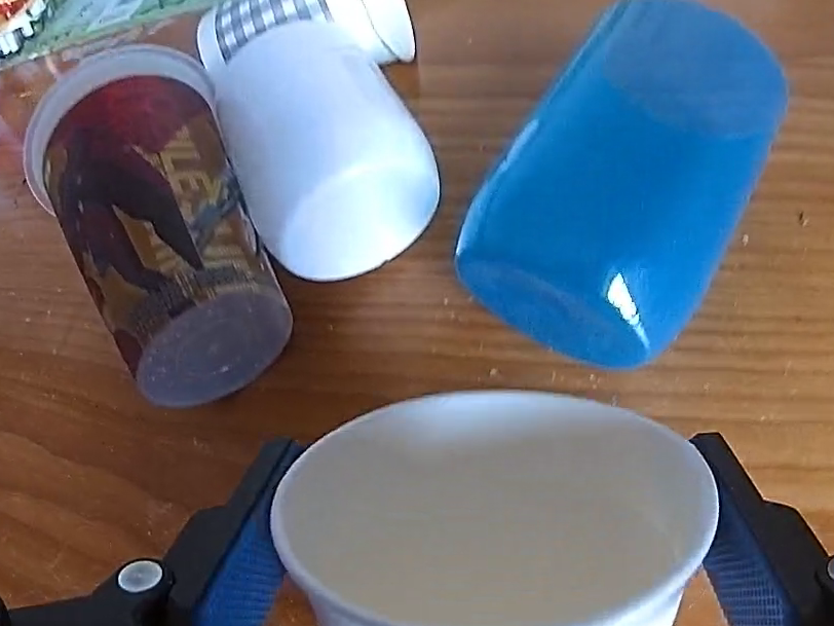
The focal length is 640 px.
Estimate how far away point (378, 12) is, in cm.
24.6
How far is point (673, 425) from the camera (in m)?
0.172
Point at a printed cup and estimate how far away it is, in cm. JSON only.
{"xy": [125, 152], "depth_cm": 17.9}
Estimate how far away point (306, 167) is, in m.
0.183
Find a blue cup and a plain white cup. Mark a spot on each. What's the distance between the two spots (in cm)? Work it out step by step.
Blue cup: at (599, 226), depth ≈ 15.2 cm
Plain white cup: at (331, 157), depth ≈ 18.3 cm
Offset in the image plane ≈ 7.8 cm
Depth offset = 18.3 - 15.2 = 3.1 cm
Distance = sqrt(offset in the image plane^2 + depth offset^2) = sqrt(7.8^2 + 3.1^2) = 8.4 cm
